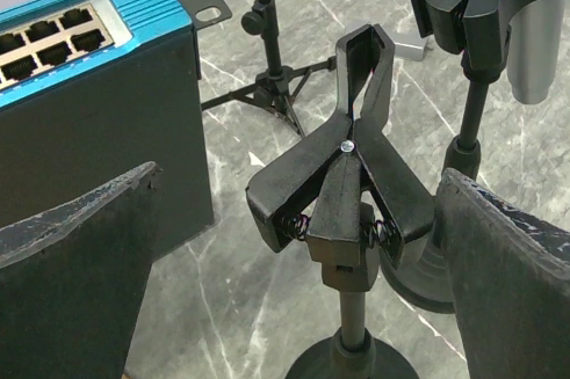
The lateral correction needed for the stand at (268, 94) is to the left.
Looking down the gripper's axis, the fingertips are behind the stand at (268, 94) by 10.4 inches.
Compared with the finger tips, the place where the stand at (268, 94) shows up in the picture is higher.
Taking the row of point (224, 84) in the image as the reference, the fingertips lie below it.
